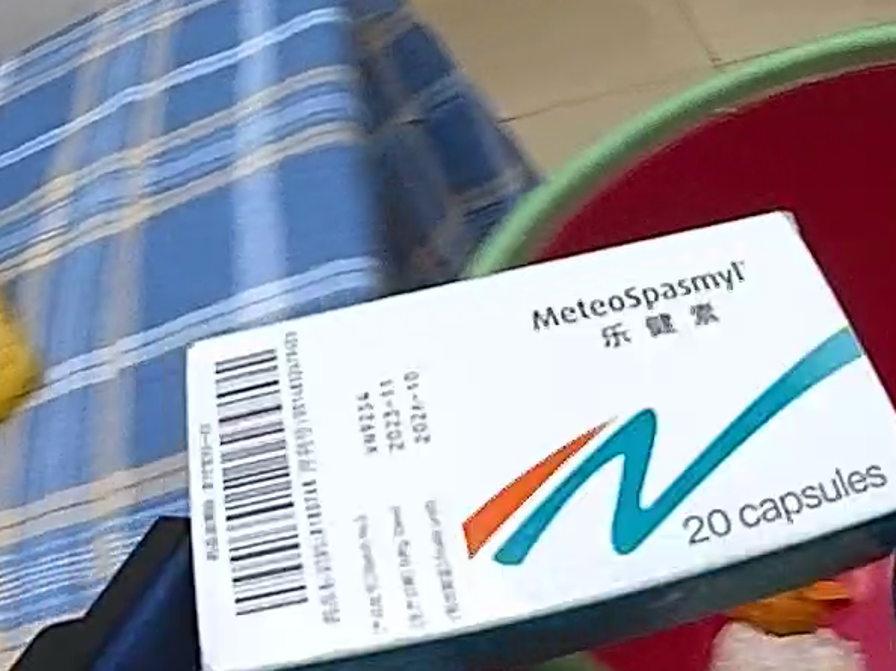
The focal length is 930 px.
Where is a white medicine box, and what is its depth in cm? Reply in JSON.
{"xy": [552, 451], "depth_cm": 10.8}
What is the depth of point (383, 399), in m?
0.113
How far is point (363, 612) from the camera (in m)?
0.097
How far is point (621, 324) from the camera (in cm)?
11.9
